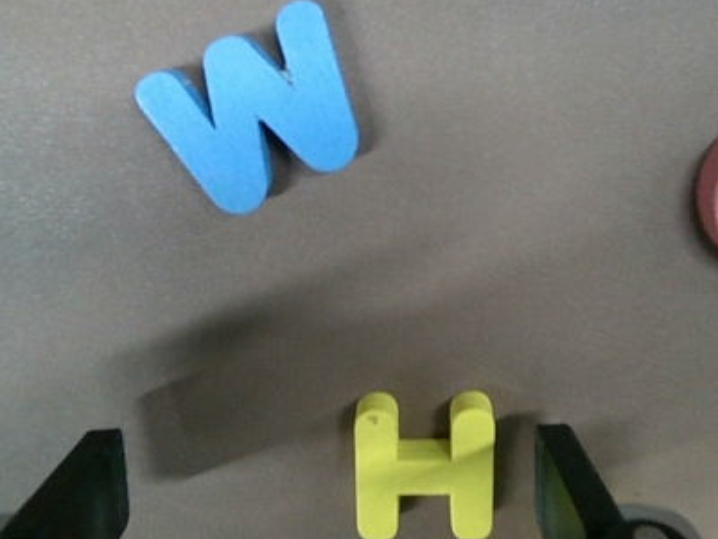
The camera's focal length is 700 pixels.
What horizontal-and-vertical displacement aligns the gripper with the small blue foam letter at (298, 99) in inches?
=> Go 0.2 inches to the left and 3.1 inches up.
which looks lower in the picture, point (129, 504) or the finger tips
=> In the picture, point (129, 504) appears lower than the finger tips.
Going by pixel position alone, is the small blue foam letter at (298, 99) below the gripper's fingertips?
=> No.
